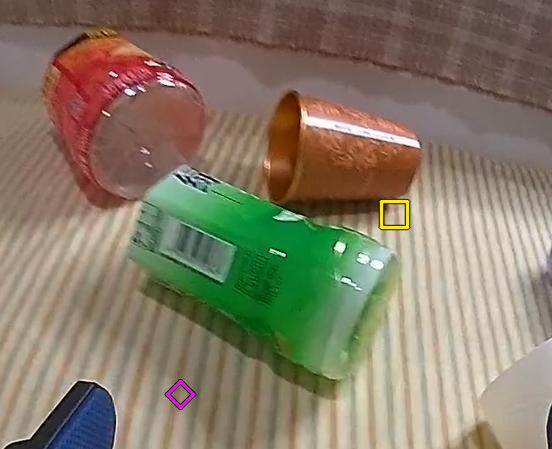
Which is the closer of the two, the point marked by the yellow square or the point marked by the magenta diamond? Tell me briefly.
Going with the point marked by the magenta diamond.
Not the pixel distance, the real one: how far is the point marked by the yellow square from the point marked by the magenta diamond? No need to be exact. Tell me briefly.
Just about 191 mm.
